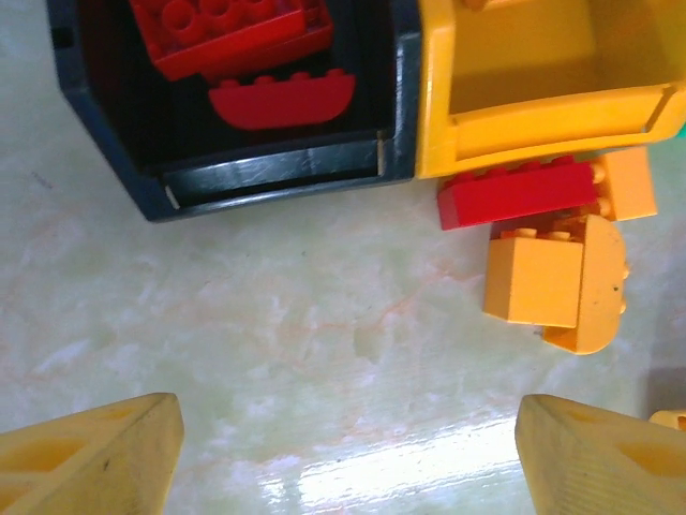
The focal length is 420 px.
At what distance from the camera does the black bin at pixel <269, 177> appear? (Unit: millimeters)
179mm
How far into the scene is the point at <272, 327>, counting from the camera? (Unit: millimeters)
215mm
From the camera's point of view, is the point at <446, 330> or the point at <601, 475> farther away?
the point at <446, 330>
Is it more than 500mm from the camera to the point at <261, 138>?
no
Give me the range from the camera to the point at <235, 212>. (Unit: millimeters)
215mm
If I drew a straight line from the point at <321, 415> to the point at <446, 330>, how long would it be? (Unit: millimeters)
78mm
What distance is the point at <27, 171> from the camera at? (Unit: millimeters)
212mm
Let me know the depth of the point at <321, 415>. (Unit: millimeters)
216mm
